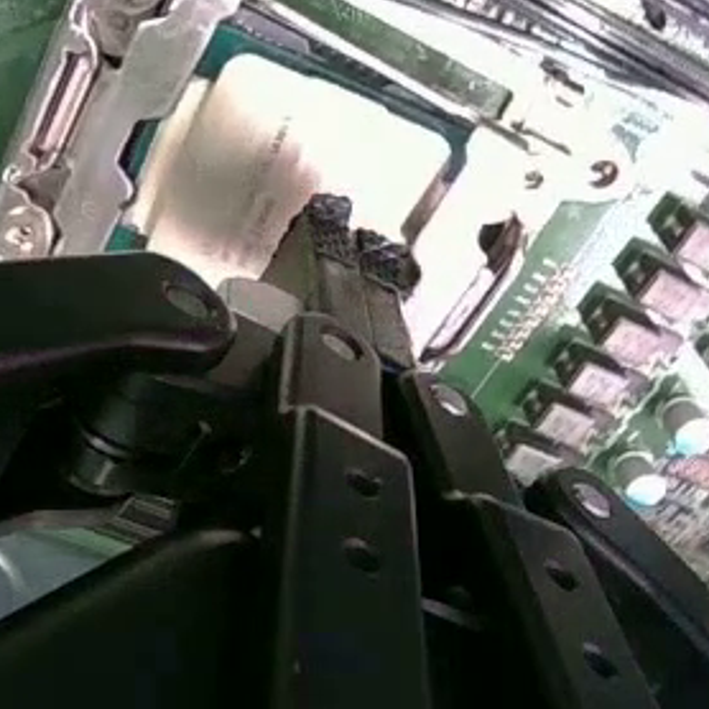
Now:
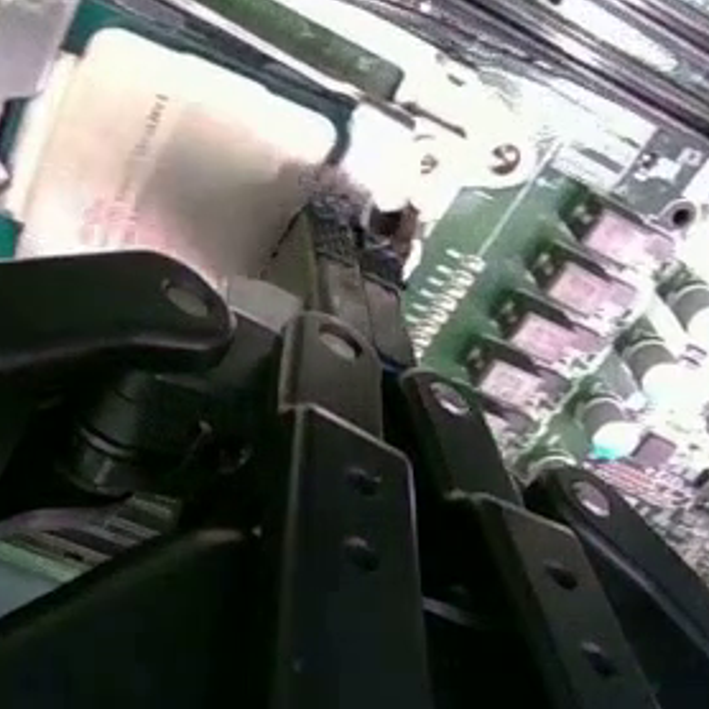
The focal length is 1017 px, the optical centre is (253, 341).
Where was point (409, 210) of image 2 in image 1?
[512, 223]
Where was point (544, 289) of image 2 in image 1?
[636, 296]
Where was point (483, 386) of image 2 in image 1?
[573, 387]
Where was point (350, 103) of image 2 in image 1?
[466, 124]
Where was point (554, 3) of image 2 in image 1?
[658, 29]
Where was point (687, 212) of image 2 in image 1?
out of view
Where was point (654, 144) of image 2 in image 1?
out of view
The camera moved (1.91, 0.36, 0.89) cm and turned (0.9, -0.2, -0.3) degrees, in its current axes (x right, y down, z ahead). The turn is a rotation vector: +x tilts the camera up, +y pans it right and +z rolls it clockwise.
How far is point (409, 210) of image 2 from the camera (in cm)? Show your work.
Match in image 1: (512, 223)
Lens distortion: small
Without the rotation = (512, 223) rotated by (-0.9, 0.2, 0.3) degrees = (516, 240)
Shift in x = 516 − 409 = 107 px
Pixels from centre = 516 − 253 = 263 px
Depth = (focal length × move right − pixels from centre × move ahead) ÷ shift = (1017 × 1.91 − 263 × 0.89) ÷ 107 = (1942.47 − 234.07) ÷ 107 = 1708.4 ÷ 107 = 16.0 cm
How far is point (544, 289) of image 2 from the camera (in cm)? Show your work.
Match in image 1: (636, 296)
Lens distortion: small
Without the rotation = (636, 296) rotated by (-0.9, 0.2, 0.3) degrees = (640, 314)
Shift in x = 640 − 544 = 96 px
Pixels from centre = 640 − 253 = 387 px
Depth = (focal length × move right − pixels from centre × move ahead) ÷ shift = (1017 × 1.91 − 387 × 0.89) ÷ 96 = (1942.47 − 344.43) ÷ 96 = 1598.04 ÷ 96 = 16.6 cm
